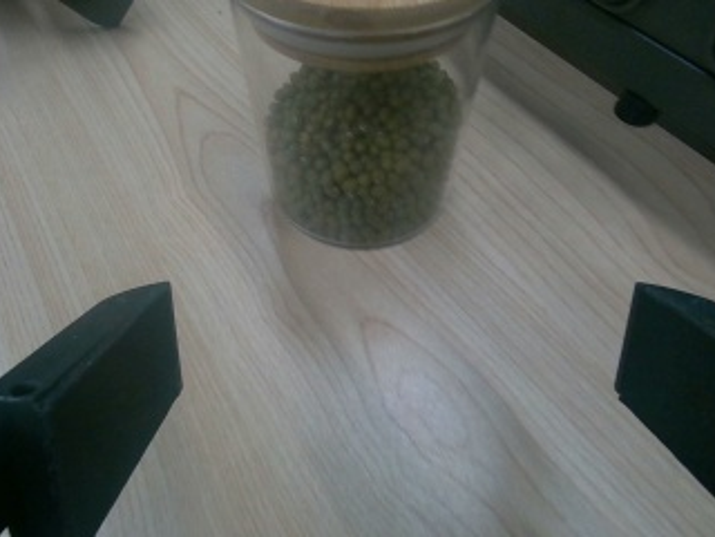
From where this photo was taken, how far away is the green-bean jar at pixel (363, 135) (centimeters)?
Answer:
The green-bean jar at pixel (363, 135) sits about 11.5 cm away.
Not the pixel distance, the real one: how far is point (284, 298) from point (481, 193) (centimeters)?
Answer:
Close to 7.2 cm.
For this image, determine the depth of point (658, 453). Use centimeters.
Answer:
Roughly 11.6 cm from the viewpoint.
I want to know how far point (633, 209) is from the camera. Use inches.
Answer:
The camera is 6.0 in from point (633, 209).
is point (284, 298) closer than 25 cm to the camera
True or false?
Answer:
True.
